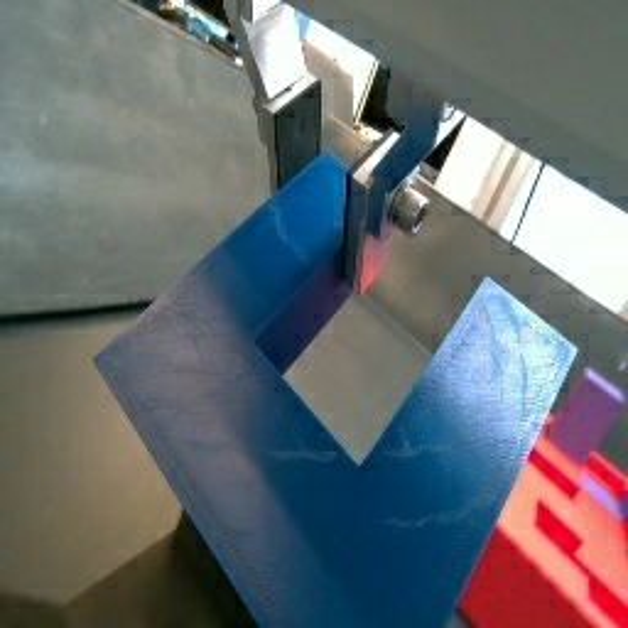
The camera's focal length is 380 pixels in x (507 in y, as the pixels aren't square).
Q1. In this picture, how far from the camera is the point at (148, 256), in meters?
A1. That's 0.311m.

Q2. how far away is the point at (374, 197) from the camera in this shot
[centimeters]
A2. The depth is 16.0cm.

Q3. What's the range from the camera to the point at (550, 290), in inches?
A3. Maybe 18.4in.

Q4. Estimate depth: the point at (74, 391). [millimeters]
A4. About 221mm.

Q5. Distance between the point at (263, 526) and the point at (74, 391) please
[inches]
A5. About 6.0in.

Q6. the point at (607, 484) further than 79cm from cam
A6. No

